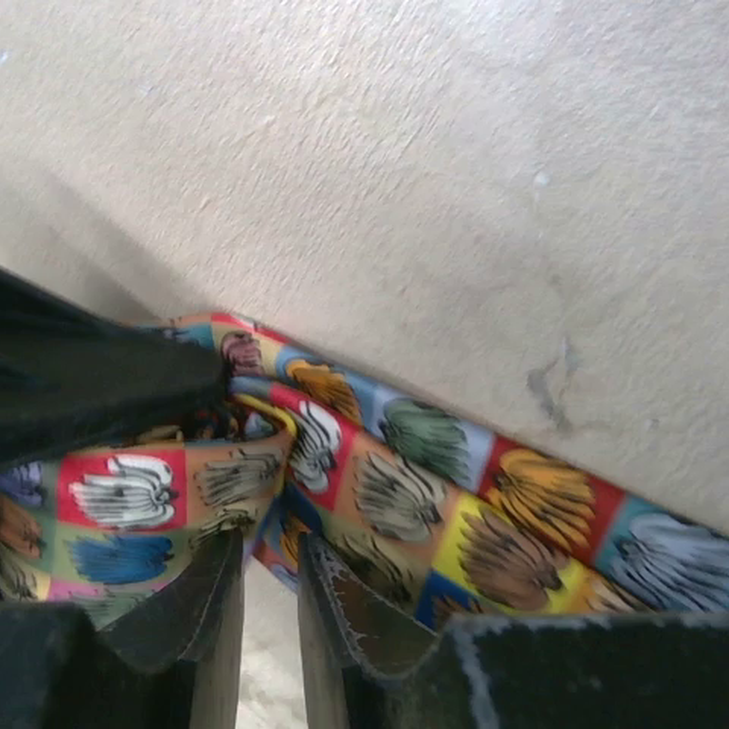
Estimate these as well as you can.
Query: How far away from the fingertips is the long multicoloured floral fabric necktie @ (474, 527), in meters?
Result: About 0.047 metres.
